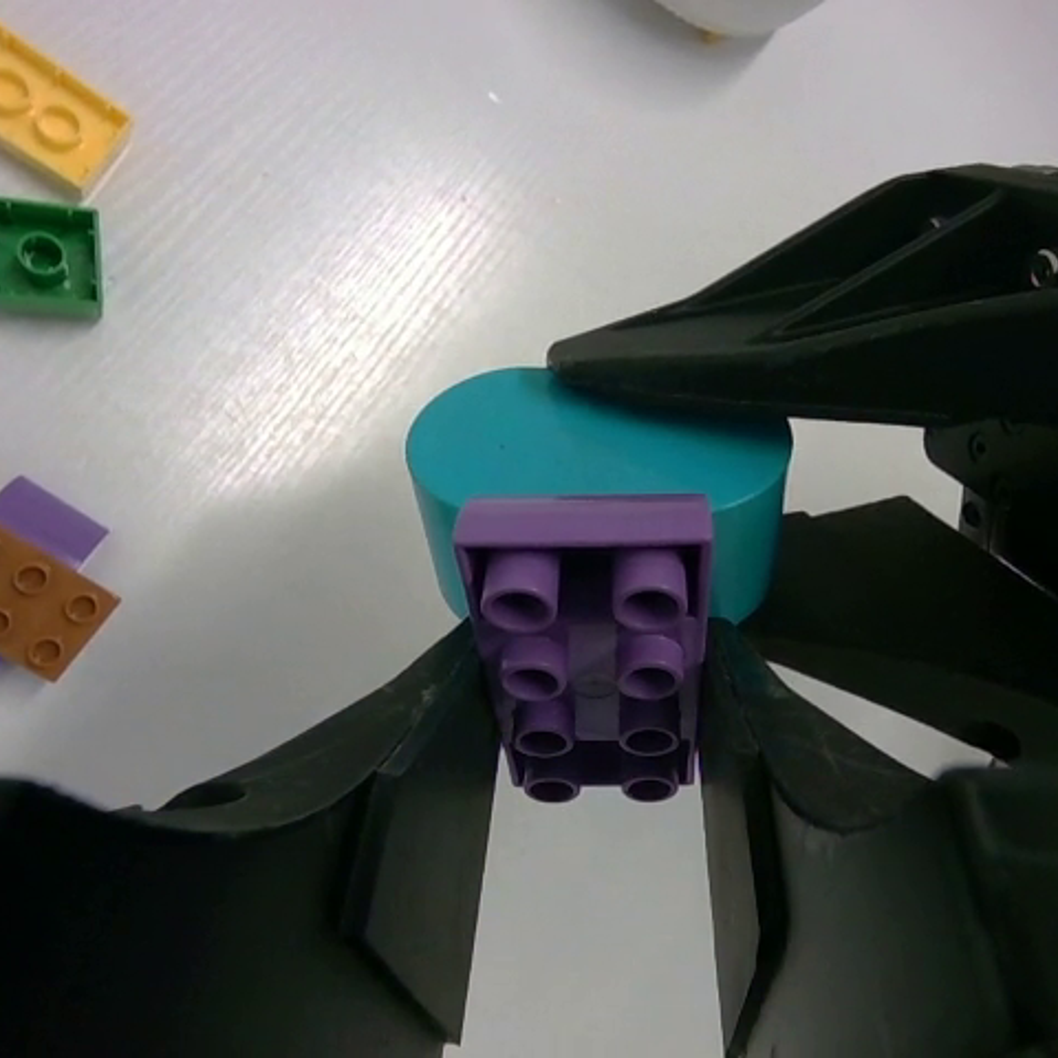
Q: If I poke the green brick at (38, 243) on its right side, will it slide toward the centre of the photo?
A: no
Q: If a robot that mixes up left and right were told to grab the one on the right in this view, which of the lilac brick at (587, 585) or the green brick at (38, 243) would it grab?
A: the green brick
Q: A scanner reads this picture one horizontal line at a time, beginning with the bottom line. Which of the lilac brick at (587, 585) or the green brick at (38, 243) does it reach first?
A: the lilac brick
